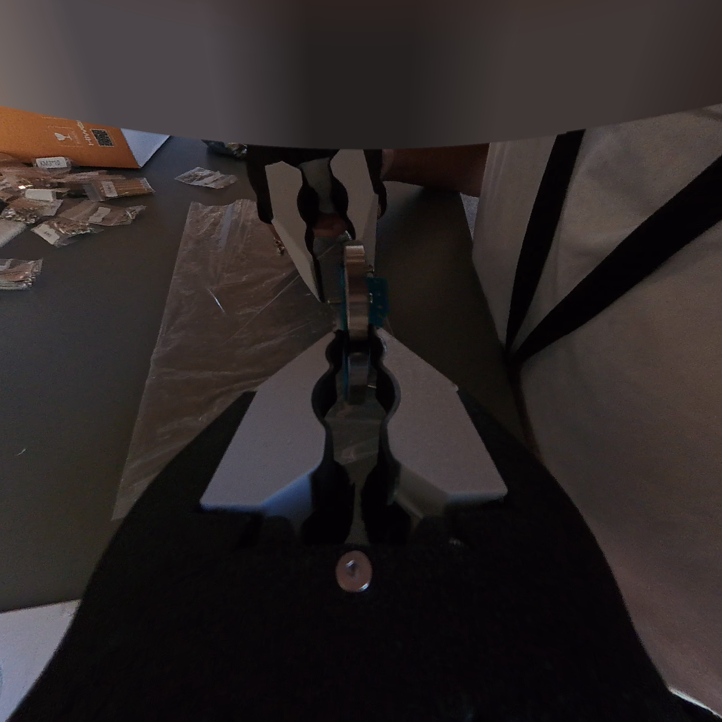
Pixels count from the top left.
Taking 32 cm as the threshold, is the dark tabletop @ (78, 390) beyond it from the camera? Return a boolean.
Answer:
False
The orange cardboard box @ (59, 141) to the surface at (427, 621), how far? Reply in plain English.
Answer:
Somewhere around 53.3 cm.
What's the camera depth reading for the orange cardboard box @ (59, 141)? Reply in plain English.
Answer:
Approximately 33.7 cm.
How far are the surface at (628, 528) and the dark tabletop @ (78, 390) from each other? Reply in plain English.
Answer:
That's roughly 31.9 cm.
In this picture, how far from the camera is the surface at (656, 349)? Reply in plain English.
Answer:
Its depth is about 12.7 cm.
